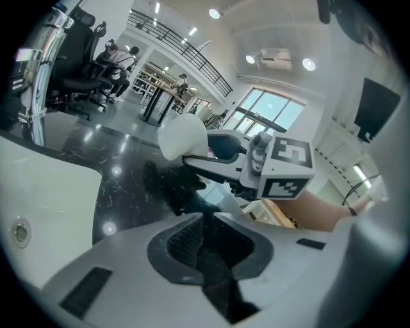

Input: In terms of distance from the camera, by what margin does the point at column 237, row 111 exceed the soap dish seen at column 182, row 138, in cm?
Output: approximately 478.3 cm
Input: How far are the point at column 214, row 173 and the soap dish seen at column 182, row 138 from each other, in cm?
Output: approximately 7.3 cm
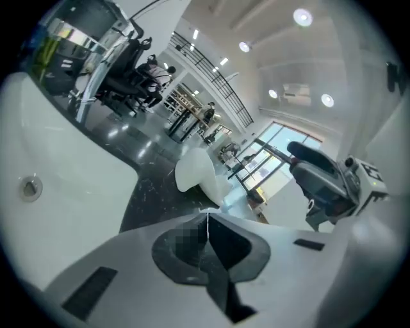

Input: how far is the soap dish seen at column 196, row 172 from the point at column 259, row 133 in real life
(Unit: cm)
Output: approximately 606.6 cm
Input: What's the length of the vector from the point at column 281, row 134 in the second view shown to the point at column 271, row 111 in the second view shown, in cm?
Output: approximately 153.0 cm
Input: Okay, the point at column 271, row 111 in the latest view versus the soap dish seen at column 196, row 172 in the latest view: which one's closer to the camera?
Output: the soap dish seen at column 196, row 172 in the latest view
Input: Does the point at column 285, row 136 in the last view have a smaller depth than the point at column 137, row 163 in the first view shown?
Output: no
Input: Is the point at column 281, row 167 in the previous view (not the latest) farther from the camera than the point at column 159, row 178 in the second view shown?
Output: no
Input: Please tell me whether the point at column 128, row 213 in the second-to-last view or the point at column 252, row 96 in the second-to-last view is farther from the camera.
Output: the point at column 252, row 96 in the second-to-last view
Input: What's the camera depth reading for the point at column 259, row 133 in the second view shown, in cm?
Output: approximately 506.0 cm
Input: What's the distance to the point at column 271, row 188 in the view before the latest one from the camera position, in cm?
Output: approximately 11.1 cm
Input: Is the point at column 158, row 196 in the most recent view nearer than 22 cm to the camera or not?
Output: yes
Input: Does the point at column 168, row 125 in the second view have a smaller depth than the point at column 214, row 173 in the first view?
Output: no
